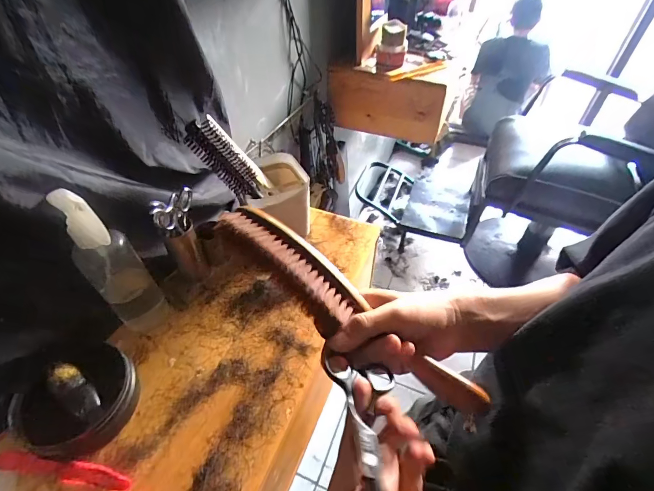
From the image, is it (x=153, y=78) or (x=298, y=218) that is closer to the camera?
(x=153, y=78)

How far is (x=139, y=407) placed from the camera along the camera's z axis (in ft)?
1.173

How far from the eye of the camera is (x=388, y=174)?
1.856 metres

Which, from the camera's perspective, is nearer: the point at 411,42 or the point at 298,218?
the point at 298,218

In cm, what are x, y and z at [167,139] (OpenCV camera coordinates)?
(-19.4, -12.9, 42.2)

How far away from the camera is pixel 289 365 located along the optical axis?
0.389 metres

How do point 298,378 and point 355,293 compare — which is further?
point 298,378

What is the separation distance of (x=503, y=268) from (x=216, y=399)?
5.015 feet

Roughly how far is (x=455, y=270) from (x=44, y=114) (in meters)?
1.552

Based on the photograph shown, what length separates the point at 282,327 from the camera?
1.379ft

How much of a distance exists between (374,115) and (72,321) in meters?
0.883

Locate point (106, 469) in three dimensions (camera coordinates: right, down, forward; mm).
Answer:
(-198, 201, 312)

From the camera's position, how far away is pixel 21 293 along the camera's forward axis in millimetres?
313

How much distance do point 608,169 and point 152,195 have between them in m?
1.390

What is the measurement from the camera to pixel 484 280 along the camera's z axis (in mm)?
1570

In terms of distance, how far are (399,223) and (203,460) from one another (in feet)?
4.463

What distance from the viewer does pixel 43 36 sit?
28.5cm

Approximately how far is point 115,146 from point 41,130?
6.8cm

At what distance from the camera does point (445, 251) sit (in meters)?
1.657

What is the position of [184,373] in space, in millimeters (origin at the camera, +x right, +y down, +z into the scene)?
(-157, 141, 382)

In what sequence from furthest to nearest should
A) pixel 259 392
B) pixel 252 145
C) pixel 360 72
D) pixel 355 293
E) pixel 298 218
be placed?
pixel 360 72
pixel 252 145
pixel 298 218
pixel 259 392
pixel 355 293

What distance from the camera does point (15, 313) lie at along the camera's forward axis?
31.4cm

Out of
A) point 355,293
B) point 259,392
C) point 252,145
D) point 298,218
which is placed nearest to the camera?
point 355,293
